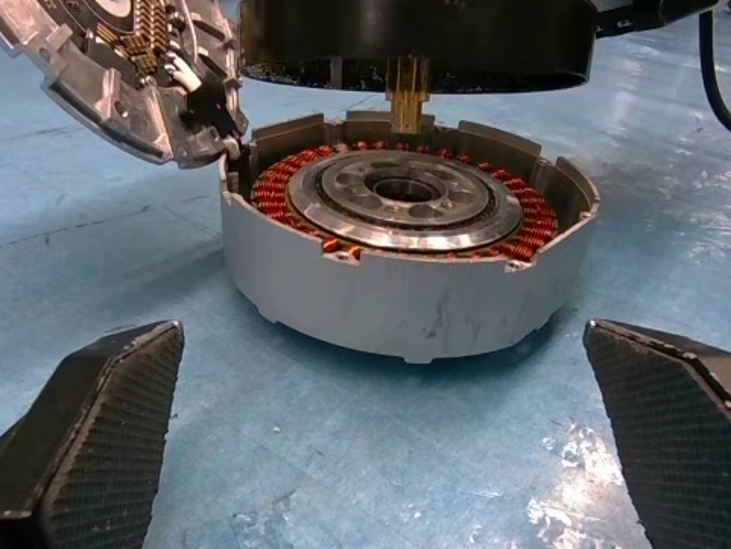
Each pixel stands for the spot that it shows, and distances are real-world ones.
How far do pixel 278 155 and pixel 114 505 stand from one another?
124mm

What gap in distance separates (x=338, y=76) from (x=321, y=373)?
0.269 ft

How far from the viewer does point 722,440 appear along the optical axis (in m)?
0.070

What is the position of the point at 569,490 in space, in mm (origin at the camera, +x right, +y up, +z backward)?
(39, -42, -115)

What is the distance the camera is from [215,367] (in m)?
0.135

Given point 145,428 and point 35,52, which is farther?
point 35,52

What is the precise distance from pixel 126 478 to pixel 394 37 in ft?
0.294

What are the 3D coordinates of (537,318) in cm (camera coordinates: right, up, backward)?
(4.0, -1.0, -14.2)

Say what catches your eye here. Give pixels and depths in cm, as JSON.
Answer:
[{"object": "housing", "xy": [405, 269], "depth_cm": 12.2}]

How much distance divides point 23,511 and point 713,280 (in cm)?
19.7

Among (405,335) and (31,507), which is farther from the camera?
(405,335)

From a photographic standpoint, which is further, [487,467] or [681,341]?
[487,467]

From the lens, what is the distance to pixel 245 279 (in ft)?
0.474

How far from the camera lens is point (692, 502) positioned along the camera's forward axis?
7.5 centimetres

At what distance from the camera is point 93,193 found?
0.673ft

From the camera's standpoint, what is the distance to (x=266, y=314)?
0.143 metres

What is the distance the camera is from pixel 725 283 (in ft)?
0.618

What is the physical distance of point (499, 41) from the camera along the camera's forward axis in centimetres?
11.6
